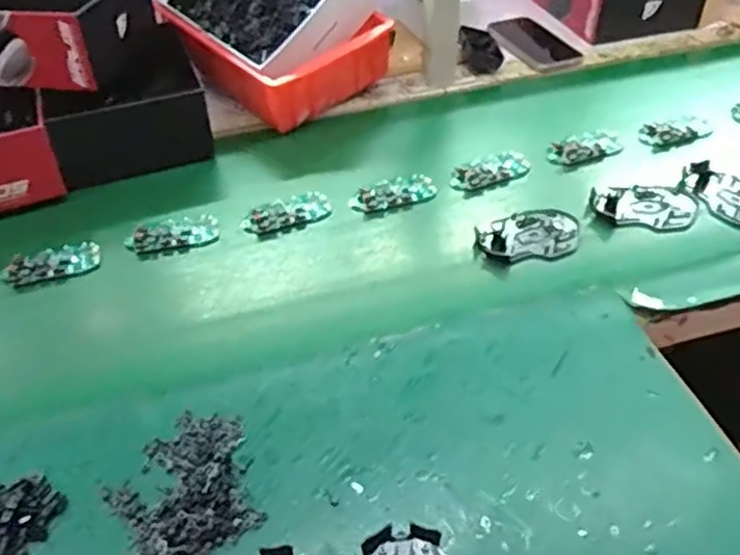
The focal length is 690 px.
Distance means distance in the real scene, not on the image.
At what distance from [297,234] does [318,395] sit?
0.224 m

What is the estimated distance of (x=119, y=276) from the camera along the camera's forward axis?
2.347ft

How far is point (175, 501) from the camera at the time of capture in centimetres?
52.3

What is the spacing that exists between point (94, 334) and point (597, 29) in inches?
32.44

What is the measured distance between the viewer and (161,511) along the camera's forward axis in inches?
20.41

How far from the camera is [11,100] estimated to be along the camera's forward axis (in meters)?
0.873

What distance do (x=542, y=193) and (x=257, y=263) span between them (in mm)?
335

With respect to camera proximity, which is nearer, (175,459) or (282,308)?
(175,459)

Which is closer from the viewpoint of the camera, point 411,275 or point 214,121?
point 411,275

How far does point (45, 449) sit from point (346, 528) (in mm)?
261

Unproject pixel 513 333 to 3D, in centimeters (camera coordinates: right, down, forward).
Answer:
(13.4, 5.2, 64.7)

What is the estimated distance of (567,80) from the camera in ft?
3.255

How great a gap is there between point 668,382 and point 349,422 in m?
0.279

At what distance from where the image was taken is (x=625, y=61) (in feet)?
3.377

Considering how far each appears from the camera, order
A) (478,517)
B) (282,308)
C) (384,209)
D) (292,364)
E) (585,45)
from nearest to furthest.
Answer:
(478,517) < (292,364) < (282,308) < (384,209) < (585,45)

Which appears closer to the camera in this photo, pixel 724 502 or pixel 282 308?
pixel 724 502

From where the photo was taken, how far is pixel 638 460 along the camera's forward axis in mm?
553

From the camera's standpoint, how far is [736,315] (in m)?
0.689

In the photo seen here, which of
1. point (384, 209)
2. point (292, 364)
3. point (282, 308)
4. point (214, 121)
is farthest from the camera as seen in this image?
point (214, 121)

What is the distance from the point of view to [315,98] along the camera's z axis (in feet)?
2.937

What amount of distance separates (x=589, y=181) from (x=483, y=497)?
43.2 centimetres

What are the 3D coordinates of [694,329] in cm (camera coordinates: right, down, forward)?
(31.5, 5.1, 67.8)

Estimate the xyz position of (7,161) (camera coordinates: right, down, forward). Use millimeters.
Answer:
(-396, -127, 749)
